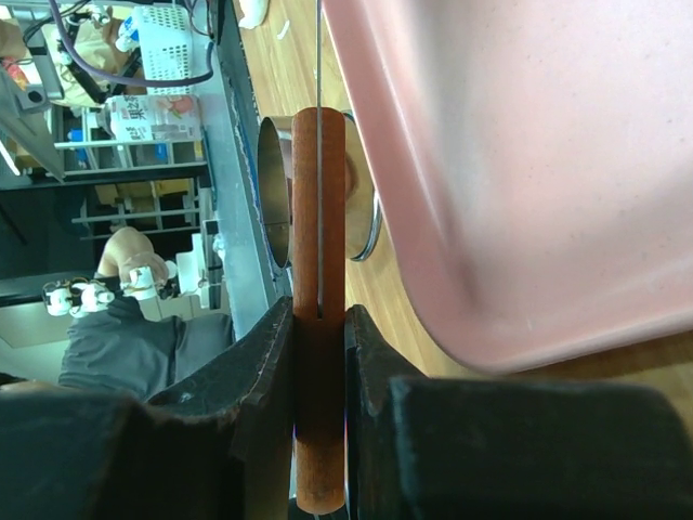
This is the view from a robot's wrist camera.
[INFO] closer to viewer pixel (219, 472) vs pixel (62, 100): Pixel (219, 472).
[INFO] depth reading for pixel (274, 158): 8.9 inches.
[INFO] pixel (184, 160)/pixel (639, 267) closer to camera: Pixel (639, 267).
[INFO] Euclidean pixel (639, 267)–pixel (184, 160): 179.0 inches.
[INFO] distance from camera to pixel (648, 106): 3.0 inches.
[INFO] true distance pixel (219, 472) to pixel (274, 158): 7.1 inches.
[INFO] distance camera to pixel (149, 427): 1.7 inches.
